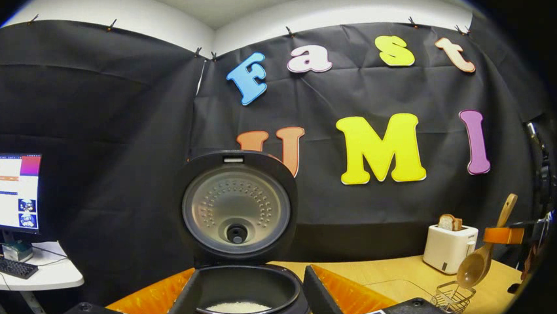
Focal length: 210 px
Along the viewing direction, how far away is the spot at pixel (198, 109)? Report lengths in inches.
41.5 inches, roughly.
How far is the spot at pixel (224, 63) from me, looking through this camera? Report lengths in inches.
I'd estimate 43.6 inches.
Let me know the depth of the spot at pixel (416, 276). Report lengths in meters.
0.433 meters from the camera.
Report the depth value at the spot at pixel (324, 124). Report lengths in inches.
Roughly 32.0 inches.
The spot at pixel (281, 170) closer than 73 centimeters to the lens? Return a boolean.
True
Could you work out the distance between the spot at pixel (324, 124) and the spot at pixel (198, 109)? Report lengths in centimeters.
Best guess: 67.4 centimeters.
